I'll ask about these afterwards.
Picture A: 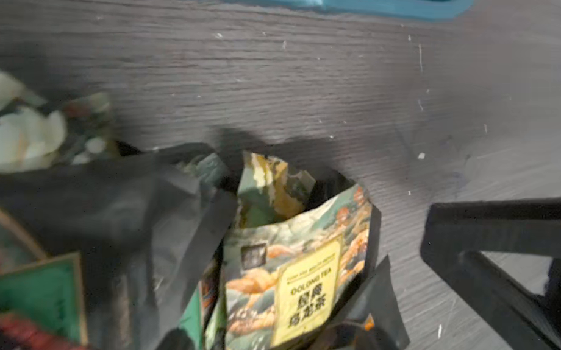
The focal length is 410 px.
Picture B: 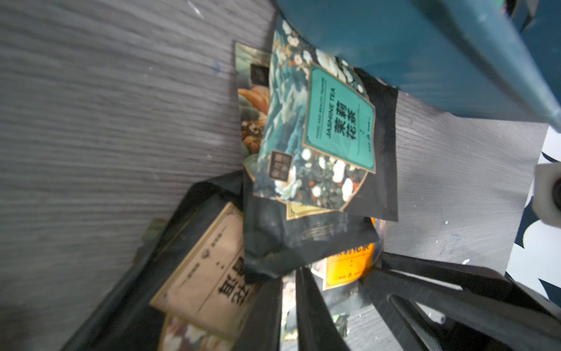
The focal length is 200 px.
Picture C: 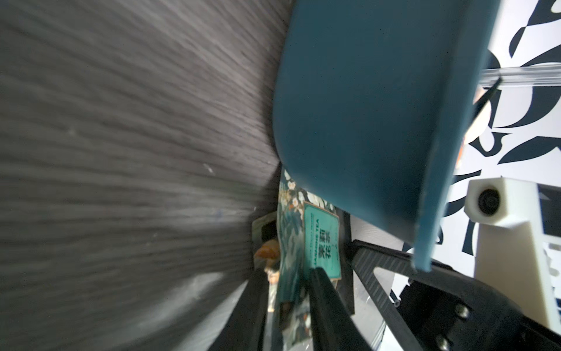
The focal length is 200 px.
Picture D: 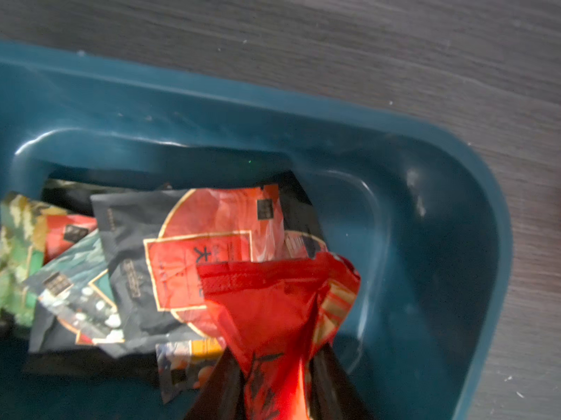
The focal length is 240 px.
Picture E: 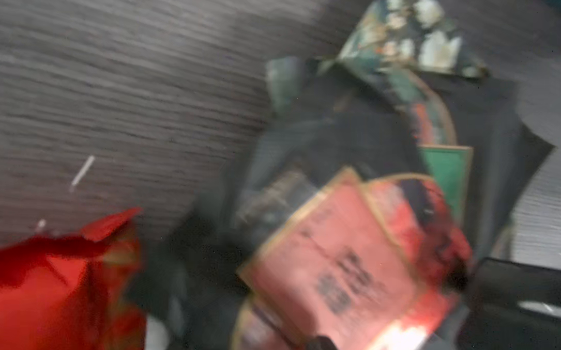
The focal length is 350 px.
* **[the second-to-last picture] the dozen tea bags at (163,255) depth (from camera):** 11.2 centimetres.
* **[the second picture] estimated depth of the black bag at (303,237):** 8.3 centimetres.
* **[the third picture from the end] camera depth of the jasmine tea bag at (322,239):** 10.9 centimetres.
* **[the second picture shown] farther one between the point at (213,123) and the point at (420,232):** The point at (420,232).
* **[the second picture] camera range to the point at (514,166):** 31.2 centimetres.
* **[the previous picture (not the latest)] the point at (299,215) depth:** 11.9 centimetres.
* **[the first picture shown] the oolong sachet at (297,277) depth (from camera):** 16.0 centimetres.
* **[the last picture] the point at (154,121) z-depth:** 9.3 centimetres.
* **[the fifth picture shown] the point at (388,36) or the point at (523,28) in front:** The point at (388,36).
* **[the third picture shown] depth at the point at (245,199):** 8.5 centimetres.
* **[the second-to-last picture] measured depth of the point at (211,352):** 12.5 centimetres.
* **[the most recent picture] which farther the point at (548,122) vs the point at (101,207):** The point at (548,122).
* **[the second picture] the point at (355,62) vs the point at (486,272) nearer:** The point at (355,62).
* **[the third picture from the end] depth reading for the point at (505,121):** 54.2 centimetres.
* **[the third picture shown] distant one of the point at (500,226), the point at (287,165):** The point at (500,226).
